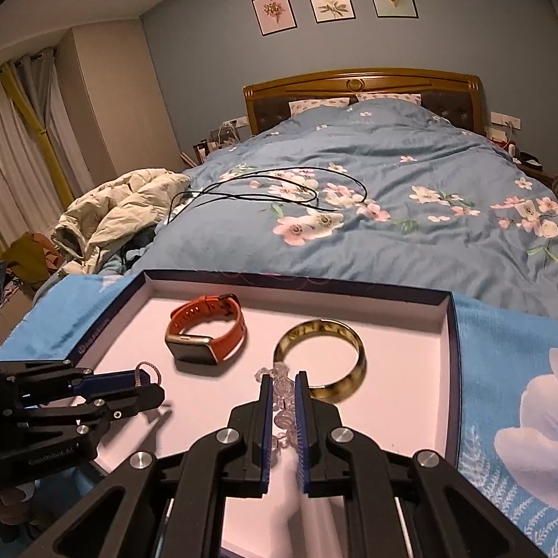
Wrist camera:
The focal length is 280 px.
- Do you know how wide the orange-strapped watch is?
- 0.063m
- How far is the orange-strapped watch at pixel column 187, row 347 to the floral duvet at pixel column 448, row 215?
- 0.583m
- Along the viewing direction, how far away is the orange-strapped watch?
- 0.196m
